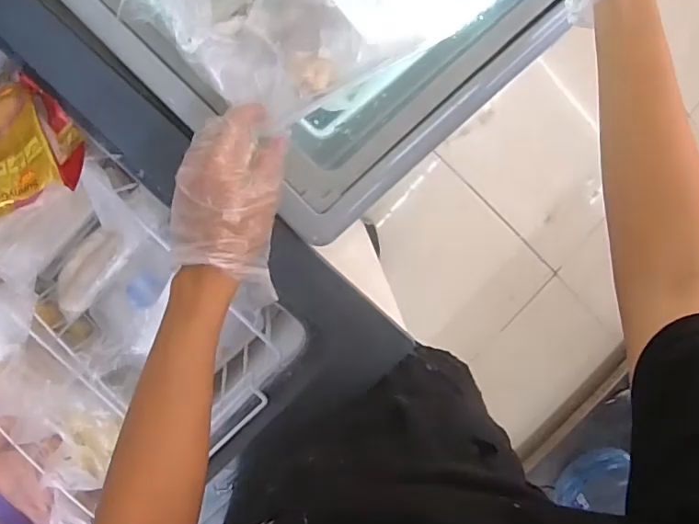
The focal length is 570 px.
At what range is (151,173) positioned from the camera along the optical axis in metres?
0.570

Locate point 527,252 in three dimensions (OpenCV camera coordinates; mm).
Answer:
(468, -27, 1444)

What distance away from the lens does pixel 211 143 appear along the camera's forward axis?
1.323ft

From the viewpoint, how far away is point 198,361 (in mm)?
397

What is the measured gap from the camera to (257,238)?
0.424 meters

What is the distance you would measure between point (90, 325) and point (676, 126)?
0.792 meters

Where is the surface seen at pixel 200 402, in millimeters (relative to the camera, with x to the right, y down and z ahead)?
(-109, 102, 395)

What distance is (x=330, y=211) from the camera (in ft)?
1.734

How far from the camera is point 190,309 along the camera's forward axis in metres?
0.404

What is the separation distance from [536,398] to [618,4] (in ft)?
4.370

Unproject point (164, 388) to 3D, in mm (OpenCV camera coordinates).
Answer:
(-130, 89, 378)

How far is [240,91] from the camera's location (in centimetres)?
41.7

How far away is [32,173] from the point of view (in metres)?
0.503

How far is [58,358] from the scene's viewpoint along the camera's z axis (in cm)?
66.5
